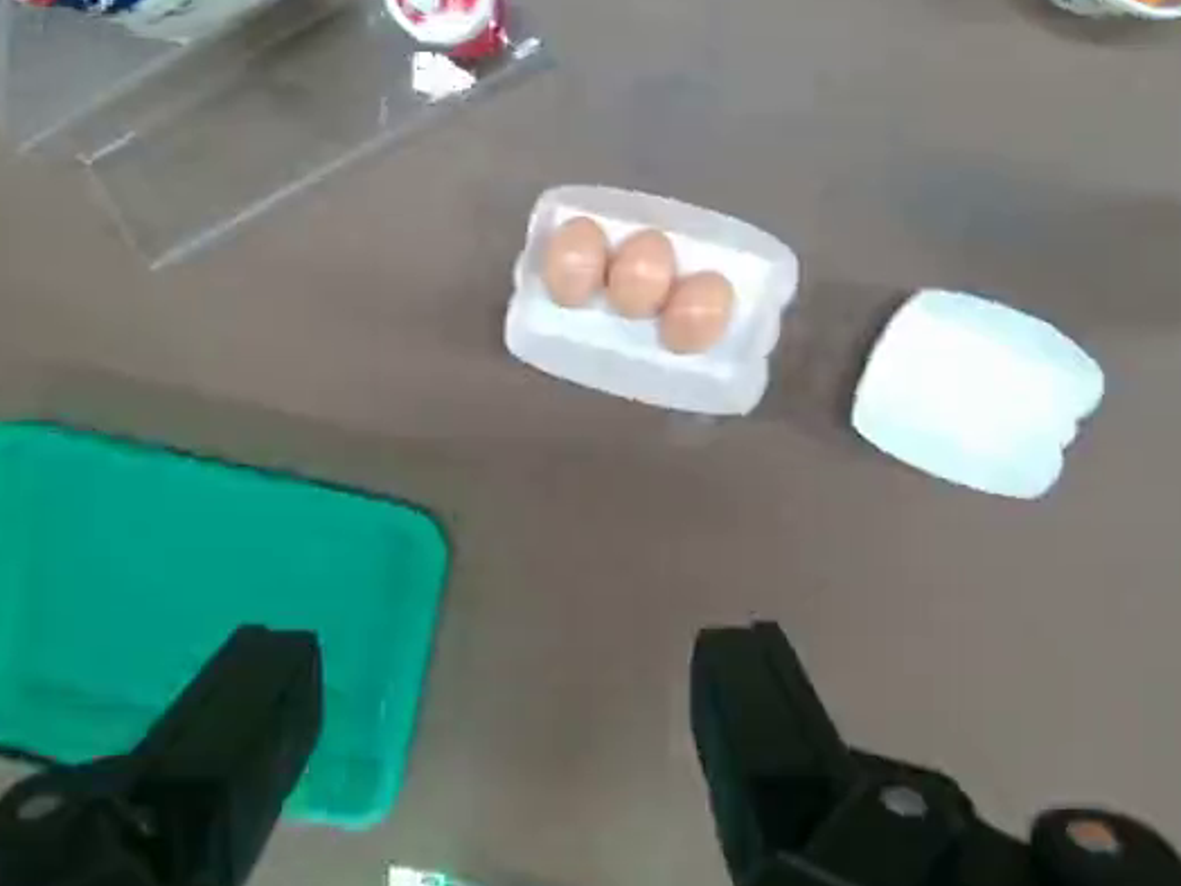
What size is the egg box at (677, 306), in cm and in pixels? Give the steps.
Physical span ≈ 17.4 cm
Edge pixels: (516, 260), (778, 335)
Apparent span = √((778 - 516)² + (335 - 260)²) = 273 px
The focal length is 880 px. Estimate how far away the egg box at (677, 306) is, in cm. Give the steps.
Depth = focal length · physical span / apparent span = 880 · 17.4 / 273 = 56.1 cm
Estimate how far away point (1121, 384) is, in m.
0.587
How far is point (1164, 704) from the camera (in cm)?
64.2
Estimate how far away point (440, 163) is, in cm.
56.3
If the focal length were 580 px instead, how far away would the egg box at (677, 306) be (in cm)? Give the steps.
Depth = focal length · physical span / apparent span = 580 · 17.4 / 273 = 37.0 cm
